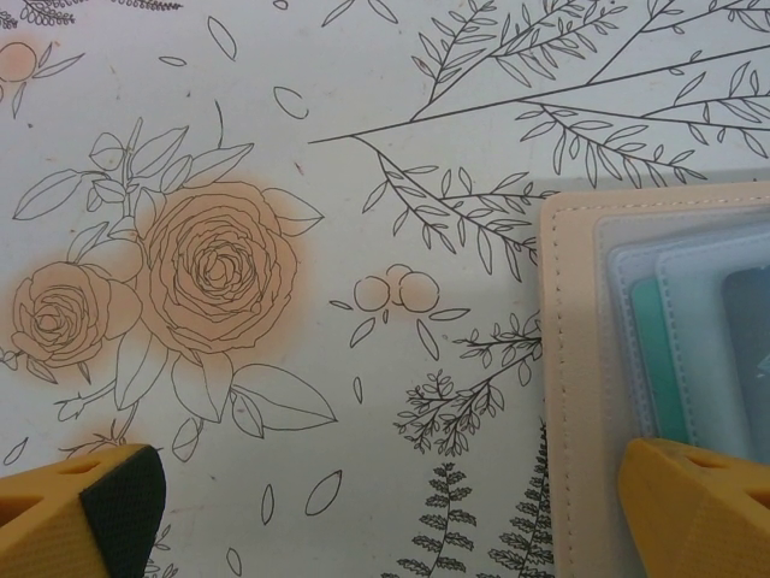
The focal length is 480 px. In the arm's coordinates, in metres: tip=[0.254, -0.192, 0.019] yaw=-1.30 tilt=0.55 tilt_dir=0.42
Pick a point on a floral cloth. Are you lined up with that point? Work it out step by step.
Floral cloth: at (362, 145)
Going straight down, the gripper lands at: (394, 450)
Gap right in the picture ≈ -0.005 m
Gap up in the picture ≈ 0.070 m
Picture right, in the arm's axes = (cos(yaw), sin(yaw)) = (cos(-1.30), sin(-1.30)) = (0.267, -0.964)
Picture up, in the arm's axes = (-sin(yaw), cos(yaw)) = (0.964, 0.267)
Move = gap right × picture right + gap up × picture up = -0.005 × (0.267, -0.964) + 0.070 × (0.964, 0.267) = (0.066, 0.024) m
Target = tip + move = (0.254, -0.192) + (0.066, 0.024) = (0.320, -0.168) m
Distance to move = √(0.066² + 0.024²) = 0.070 m
Lined up (within 0.02 m)? 0.070 ≥ 0.02, so no
